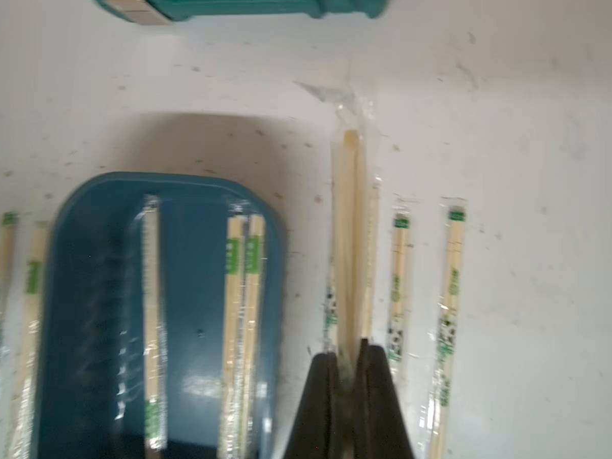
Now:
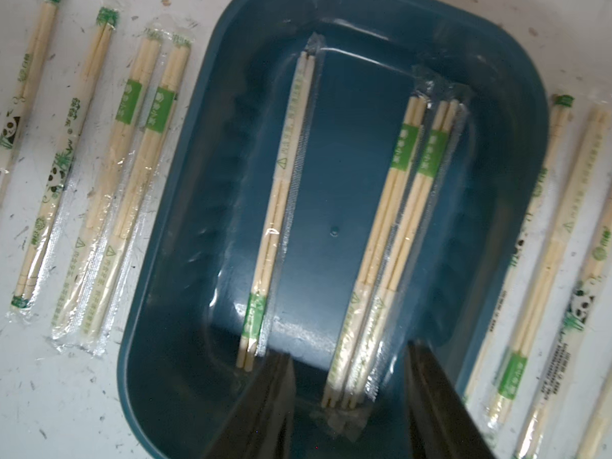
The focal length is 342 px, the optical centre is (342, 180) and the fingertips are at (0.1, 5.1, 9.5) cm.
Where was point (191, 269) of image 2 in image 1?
[91, 397]
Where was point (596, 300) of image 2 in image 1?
[405, 332]
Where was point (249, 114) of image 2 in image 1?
[115, 264]
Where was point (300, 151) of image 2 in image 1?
[160, 280]
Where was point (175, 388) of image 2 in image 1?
out of view
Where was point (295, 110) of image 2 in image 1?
[149, 251]
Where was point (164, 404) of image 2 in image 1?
out of view
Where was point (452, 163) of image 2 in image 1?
[267, 260]
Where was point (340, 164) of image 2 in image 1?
[192, 281]
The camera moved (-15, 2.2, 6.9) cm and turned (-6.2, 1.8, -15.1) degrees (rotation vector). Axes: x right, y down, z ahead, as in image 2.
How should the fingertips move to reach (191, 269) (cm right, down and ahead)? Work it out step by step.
Same point in image 1: (91, 397)
Lens distortion: small
Without the rotation = (91, 397) rotated by (6.2, -1.8, 15.1) degrees = (45, 283)
Shift in x = 45 − 191 = -146 px
Pixels from centre = 45 − 342 = -297 px
Depth = (focal length × move right − pixels from centre × move ahead) ÷ shift = (342 × (-15) − (-297) × 6.9) ÷ (-146) = (-5130 − (-2049.3)) ÷ (-146) = -3080.7 ÷ (-146) = 21.1 cm
Right of the camera ≈ -9.3 cm
Down from the camera ≈ 5.2 cm
From the fingertips = (right, down, depth) − fingertips = (-9.3, 5.2, 21.1) − (0.1, 5.1, 9.5) = (-9.4, 0.1, 11.6) cm
Between the fingers? no
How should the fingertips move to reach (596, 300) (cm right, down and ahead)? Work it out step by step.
Same point in image 1: (405, 332)
Lens distortion: small
Without the rotation = (405, 332) rotated by (6.2, -1.8, 15.1) degrees = (357, 299)
Shift in x = 357 − 596 = -239 px
Pixels from centre = 357 − 342 = 15 px
Depth = (focal length × move right − pixels from centre × move ahead) ÷ shift = (342 × (-15) − 15 × 6.9) ÷ (-239) = (-5130 − 103.5) ÷ (-239) = -5233.5 ÷ (-239) = 21.9 cm
Right of the camera ≈ 16.3 cm
Down from the camera ≈ 7.2 cm
From the fingertips = (right, down, depth) − fingertips = (16.3, 7.2, 21.9) − (0.1, 5.1, 9.5) = (16.2, 2.1, 12.4) cm
Between the fingers? no
